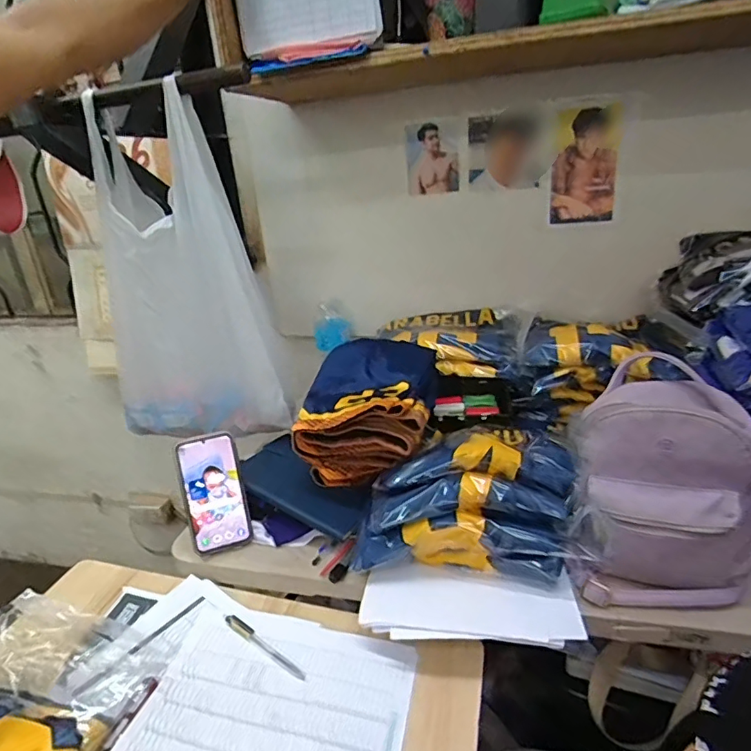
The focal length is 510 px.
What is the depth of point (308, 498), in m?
0.77
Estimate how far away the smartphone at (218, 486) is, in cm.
72.1
